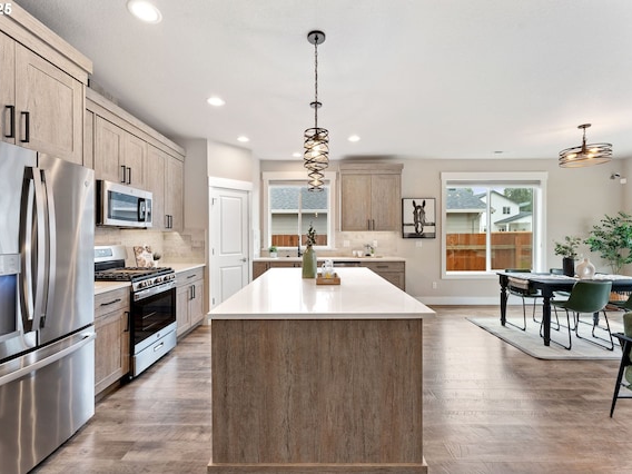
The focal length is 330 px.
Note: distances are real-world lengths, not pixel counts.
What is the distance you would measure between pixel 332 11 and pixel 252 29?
21.8 inches

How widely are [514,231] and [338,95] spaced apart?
15.4 ft

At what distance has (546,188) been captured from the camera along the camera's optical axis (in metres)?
5.95

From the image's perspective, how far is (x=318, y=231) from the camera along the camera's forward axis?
239 inches

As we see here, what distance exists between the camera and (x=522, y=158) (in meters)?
5.91

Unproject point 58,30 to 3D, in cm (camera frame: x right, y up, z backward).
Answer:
(-171, 137, -220)

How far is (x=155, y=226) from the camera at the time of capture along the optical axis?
3.96m

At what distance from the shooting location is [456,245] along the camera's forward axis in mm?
6151

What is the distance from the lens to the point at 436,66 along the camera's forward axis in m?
2.66

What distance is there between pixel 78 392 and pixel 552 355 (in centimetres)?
422

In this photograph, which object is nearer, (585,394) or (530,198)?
(585,394)

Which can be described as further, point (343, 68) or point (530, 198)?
point (530, 198)

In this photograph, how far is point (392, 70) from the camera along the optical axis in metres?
2.72

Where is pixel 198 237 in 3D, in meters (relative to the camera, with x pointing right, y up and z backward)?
(-1.66, -0.01, -4.68)

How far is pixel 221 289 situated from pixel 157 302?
1624 mm

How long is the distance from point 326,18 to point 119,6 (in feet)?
4.07

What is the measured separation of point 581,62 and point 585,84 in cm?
49

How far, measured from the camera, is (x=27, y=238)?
1693mm

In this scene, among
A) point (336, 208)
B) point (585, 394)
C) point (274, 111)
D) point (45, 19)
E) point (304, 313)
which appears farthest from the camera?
point (336, 208)

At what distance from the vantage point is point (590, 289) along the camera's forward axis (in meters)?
3.52

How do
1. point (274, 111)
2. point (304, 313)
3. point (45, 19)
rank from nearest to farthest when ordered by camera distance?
point (304, 313) → point (45, 19) → point (274, 111)

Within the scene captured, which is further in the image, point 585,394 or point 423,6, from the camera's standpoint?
point 585,394

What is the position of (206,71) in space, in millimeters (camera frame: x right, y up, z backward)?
(-913, 1377, -2759)
